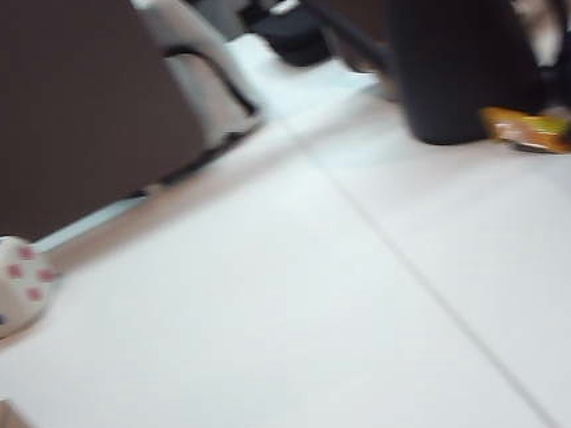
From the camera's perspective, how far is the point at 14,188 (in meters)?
0.757

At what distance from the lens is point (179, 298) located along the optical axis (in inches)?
22.55

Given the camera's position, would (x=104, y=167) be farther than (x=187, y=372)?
Yes

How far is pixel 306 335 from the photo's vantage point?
1.480 ft

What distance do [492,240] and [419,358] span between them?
12.1 cm

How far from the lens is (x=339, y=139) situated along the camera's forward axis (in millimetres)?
727

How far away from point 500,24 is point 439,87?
74mm

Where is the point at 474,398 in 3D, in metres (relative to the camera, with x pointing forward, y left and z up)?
(0.347, -0.107, -0.105)

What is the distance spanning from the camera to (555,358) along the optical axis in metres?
0.348

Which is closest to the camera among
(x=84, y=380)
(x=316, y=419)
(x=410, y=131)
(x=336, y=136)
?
(x=316, y=419)

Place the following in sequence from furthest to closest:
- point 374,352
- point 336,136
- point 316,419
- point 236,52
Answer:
point 236,52
point 336,136
point 374,352
point 316,419

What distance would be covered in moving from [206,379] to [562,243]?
0.898 ft

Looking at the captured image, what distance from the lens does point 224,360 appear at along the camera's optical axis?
0.466m

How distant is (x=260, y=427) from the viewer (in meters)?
0.393

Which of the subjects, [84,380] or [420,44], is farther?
[420,44]

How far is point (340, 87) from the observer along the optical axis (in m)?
0.879

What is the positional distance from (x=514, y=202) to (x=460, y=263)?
79 millimetres

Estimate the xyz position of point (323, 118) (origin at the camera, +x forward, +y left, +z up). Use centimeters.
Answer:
(80.6, -5.0, 12.7)

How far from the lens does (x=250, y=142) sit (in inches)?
33.28

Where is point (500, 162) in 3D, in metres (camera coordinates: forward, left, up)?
(0.544, -0.191, 0.046)

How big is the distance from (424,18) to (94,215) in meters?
0.528

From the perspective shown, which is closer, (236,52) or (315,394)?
(315,394)

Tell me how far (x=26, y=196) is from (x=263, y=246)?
0.359 metres
